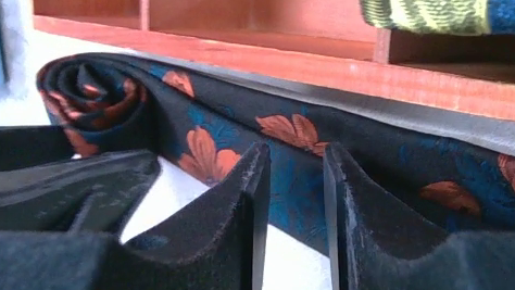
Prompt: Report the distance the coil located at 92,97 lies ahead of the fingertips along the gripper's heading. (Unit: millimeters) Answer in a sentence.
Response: It's 53 mm.

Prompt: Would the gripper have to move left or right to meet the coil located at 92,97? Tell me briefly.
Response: Left.

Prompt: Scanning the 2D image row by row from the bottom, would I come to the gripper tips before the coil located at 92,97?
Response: Yes.

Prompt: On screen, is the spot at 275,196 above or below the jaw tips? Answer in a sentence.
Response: In the camera image, the spot at 275,196 is below the jaw tips.

